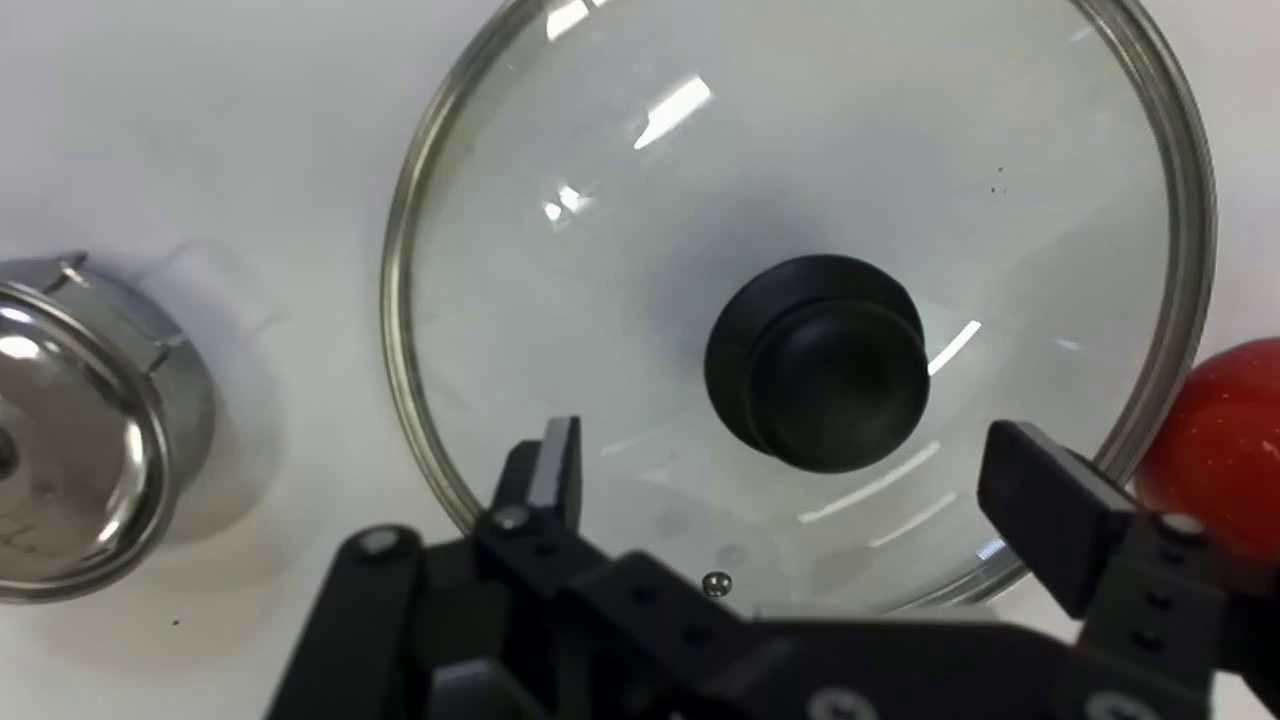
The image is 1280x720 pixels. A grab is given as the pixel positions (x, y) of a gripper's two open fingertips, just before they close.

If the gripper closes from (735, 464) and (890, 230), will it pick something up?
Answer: Yes

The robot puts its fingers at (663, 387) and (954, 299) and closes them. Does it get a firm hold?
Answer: Yes

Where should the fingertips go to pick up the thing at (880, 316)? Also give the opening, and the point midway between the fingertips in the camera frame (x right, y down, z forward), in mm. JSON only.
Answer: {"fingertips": [[689, 436], [922, 251]], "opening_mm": 86, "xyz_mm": [47, -5, 215]}

